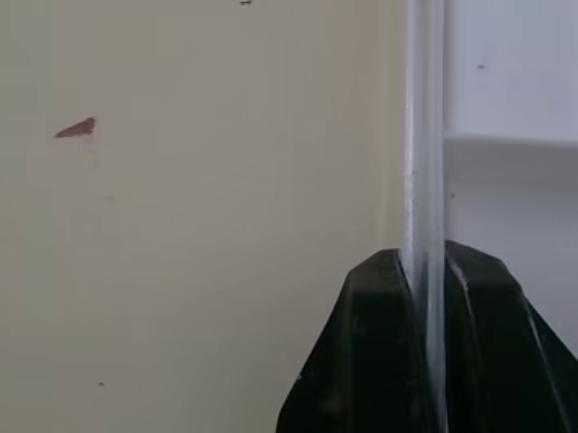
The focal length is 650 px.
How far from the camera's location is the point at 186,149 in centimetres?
11.1

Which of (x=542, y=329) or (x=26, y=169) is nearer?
(x=542, y=329)

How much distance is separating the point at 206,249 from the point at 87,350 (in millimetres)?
23

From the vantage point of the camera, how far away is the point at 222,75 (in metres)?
0.115

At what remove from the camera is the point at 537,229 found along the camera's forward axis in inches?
3.93

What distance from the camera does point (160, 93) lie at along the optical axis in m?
0.115

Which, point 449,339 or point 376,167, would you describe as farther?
point 376,167

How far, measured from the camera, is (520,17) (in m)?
0.111

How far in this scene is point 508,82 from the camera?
107 millimetres

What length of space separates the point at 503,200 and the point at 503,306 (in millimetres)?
33

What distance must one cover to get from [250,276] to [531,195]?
0.047m

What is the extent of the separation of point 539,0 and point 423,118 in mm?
34

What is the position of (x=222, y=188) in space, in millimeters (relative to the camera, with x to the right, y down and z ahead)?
(-11, -5, 108)

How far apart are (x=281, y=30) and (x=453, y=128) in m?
0.037

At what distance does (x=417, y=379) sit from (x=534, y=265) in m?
0.043

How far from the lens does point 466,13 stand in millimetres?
111

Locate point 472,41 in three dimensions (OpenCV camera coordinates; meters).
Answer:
(0.032, -0.031, 0.110)

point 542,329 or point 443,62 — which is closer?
point 542,329

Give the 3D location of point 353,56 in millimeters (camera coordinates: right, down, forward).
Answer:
(12, -29, 114)

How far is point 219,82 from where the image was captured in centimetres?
11.5

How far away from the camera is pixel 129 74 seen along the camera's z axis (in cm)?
11.7
